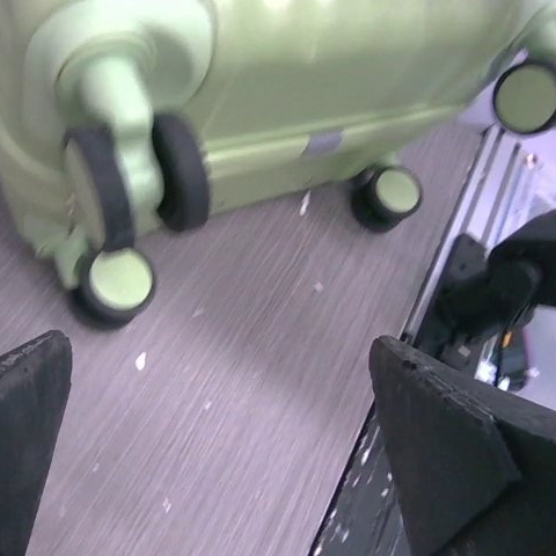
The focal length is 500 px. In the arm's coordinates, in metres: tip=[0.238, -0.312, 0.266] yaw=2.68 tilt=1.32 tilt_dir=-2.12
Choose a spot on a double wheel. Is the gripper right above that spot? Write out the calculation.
Double wheel: at (546, 93)
Spot straight below the gripper: (104, 441)
Gap right in the image ≈ 0.260 m
Gap up in the image ≈ 0.225 m
Image right, in the arm's axes = (cos(yaw), sin(yaw)) = (cos(2.68), sin(2.68)) = (-0.895, 0.445)
Image up, in the arm's axes = (-sin(yaw), cos(yaw)) = (-0.445, -0.895)
Move = gap right × image right + gap up × image up = 0.260 × (-0.895, 0.445) + 0.225 × (-0.445, -0.895) = (-0.333, -0.086) m
Target = tip + move = (0.238, -0.312) + (-0.333, -0.086) = (-0.095, -0.398) m
Length of the move = √((-0.333)² + (-0.086)²) = 0.344 m
Lined up (within 0.02 m)? 0.344 ≥ 0.02, so no
